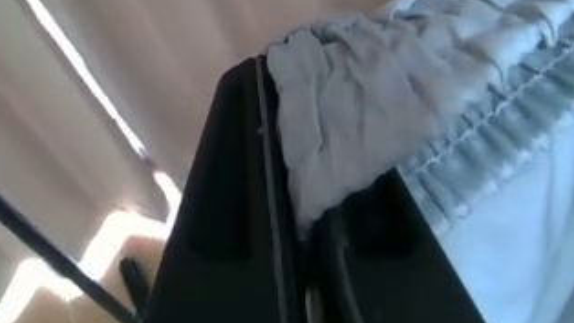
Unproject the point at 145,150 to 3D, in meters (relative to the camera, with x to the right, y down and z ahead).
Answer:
(-0.238, -0.020, 0.973)

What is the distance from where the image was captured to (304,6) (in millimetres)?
933

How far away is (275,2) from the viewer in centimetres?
91.1

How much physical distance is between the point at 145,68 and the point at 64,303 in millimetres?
509

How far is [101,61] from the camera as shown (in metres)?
0.815

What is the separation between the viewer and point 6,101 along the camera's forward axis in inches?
32.32

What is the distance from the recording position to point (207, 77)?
3.102 ft

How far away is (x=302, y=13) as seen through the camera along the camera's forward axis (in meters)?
0.944

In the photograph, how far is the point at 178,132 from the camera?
1009mm

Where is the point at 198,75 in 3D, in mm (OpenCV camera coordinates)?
(-145, -141, 939)

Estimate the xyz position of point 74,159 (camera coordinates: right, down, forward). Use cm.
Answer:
(-34.8, -0.4, 94.2)

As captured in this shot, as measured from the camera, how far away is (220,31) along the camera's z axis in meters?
0.878

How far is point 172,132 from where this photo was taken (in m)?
0.999
